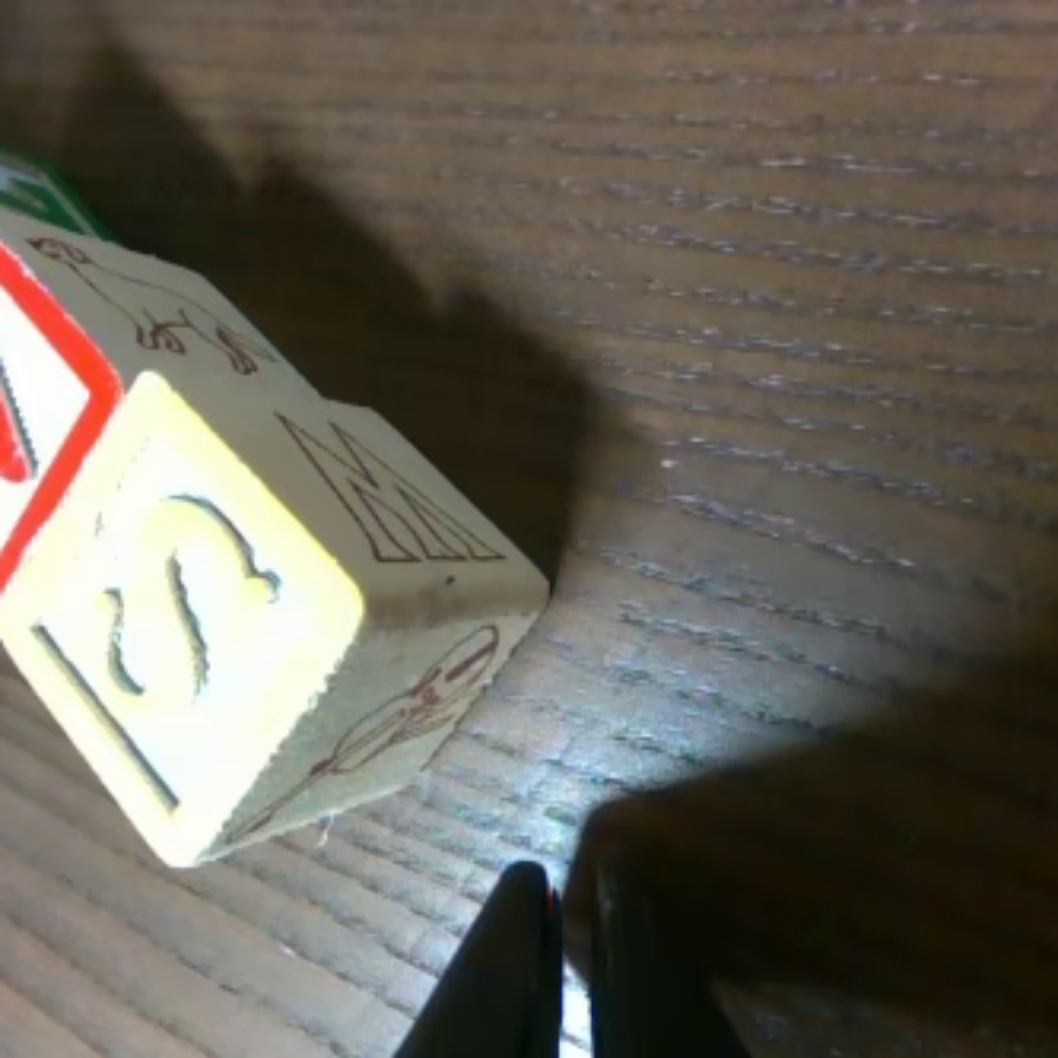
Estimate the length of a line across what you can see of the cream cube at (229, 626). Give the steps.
Physical span ≈ 4.1 cm
Edge pixels: (95, 767), (405, 444)
Span in pixels = √((405 - 95)² + (767 - 444)²) = 448 px
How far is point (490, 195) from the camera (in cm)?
10.2
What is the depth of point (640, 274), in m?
0.096
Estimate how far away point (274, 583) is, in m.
0.078
